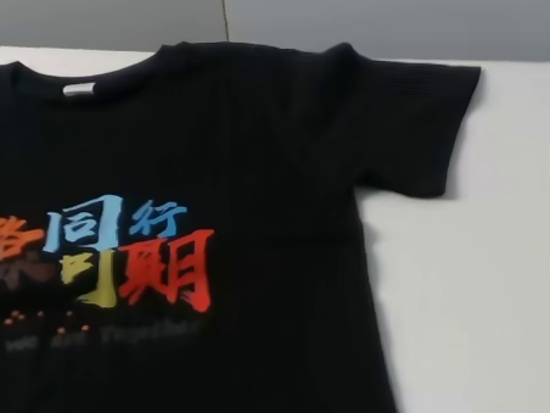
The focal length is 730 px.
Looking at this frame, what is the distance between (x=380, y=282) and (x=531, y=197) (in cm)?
12.8

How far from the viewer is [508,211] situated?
513 mm

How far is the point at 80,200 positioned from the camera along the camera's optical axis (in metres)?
0.559

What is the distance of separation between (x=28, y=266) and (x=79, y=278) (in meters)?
0.042

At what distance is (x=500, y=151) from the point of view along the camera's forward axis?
56.0cm

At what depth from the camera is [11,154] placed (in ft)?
2.006

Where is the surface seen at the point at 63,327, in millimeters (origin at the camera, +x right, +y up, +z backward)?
(-138, -79, -472)

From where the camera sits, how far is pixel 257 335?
450 millimetres

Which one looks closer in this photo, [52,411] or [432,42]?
[52,411]

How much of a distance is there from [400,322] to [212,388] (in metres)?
0.122

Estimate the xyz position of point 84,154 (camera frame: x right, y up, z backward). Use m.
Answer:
(-0.158, 0.043, -0.603)

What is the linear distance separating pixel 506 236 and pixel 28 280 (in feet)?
1.056

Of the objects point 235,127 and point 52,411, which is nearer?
point 52,411

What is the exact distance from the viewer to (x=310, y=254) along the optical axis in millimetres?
498

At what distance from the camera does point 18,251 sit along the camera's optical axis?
517 millimetres

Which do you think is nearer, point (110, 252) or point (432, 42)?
point (110, 252)

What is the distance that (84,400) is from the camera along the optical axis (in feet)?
1.403

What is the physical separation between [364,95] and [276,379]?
29.0 centimetres

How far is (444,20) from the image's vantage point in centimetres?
77.4

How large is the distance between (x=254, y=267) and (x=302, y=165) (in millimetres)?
110

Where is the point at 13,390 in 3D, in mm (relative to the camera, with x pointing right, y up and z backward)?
(-159, -112, -437)
